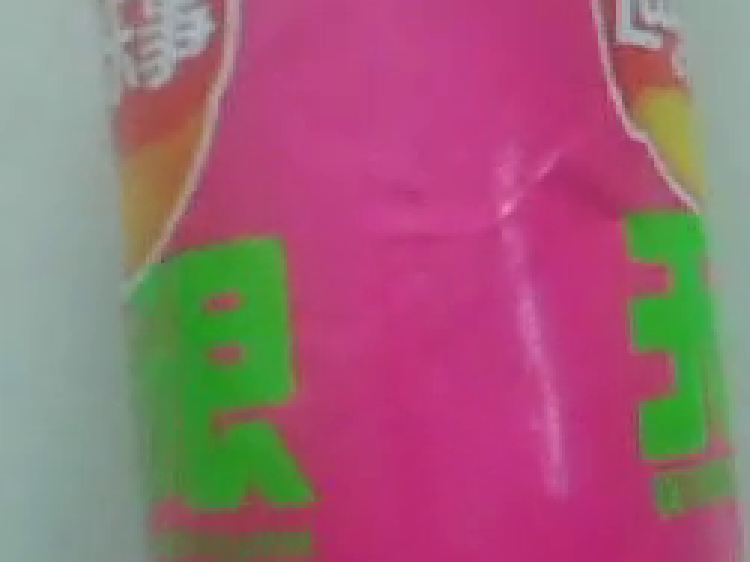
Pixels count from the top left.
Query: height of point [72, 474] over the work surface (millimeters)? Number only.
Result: 0
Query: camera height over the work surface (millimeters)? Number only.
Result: 191
